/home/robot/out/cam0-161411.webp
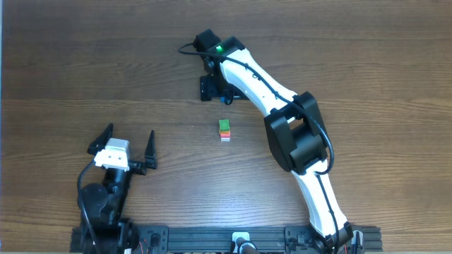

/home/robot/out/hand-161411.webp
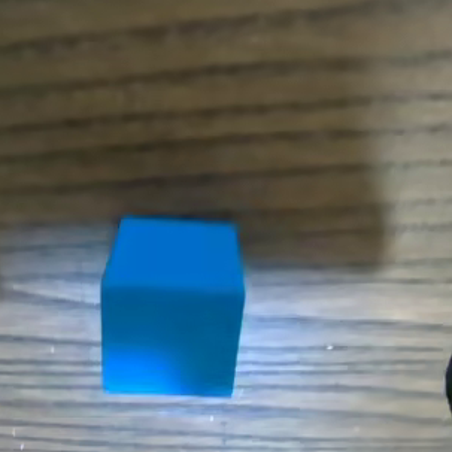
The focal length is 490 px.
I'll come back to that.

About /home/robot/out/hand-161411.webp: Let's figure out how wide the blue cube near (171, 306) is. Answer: 2.6 centimeters
